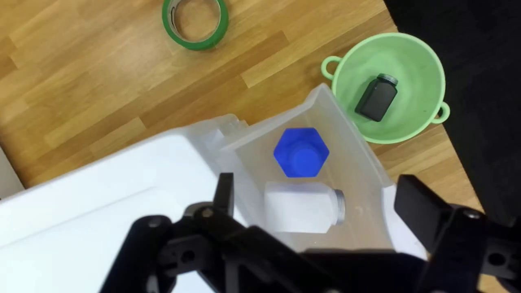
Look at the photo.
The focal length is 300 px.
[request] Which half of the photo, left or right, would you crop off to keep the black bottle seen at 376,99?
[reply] left
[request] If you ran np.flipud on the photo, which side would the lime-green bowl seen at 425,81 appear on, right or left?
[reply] right
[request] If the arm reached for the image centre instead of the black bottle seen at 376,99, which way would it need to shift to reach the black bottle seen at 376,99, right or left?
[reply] right
